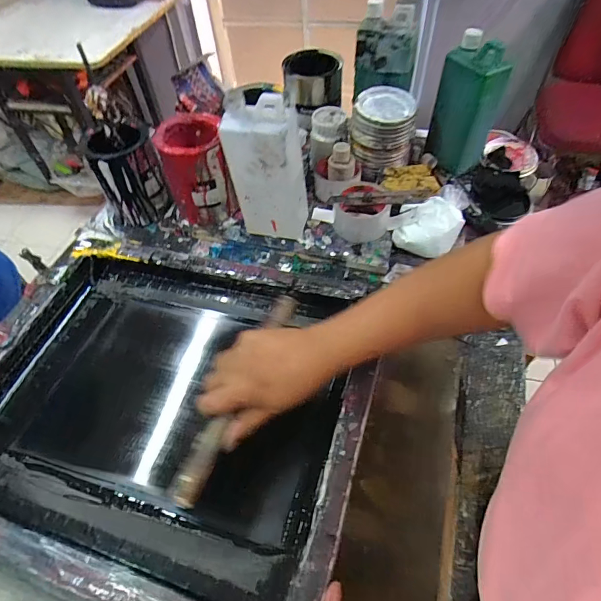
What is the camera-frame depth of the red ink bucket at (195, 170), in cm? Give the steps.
Edges: (182, 112), (206, 226)
Real span across the line of sight ≈ 19.2 cm
Apparent span = √((206 − 182)² + (226 − 112)²) = 116 px
Focal length ≈ 400 px
Depth = focal length × real span ÷ apparent span = 400 × 19.2 ÷ 116 = 66.2 cm
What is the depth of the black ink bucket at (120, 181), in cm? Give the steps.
Edges: (100, 127), (136, 227)
Real span across the line of sight ≈ 18.1 cm
Apparent span = √((136 − 100)² + (227 − 127)²) = 106 px
Depth = focal length × real span ÷ apparent span = 400 × 18.1 ÷ 106 = 68.3 cm
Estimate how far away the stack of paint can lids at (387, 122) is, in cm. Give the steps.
Edges: (383, 86), (383, 169)
Real span across the line of sight ≈ 14.3 cm
Apparent span = 169 − 86 = 83 px
Depth = focal length × real span ÷ apparent span = 400 × 14.3 ÷ 83 = 68.9 cm
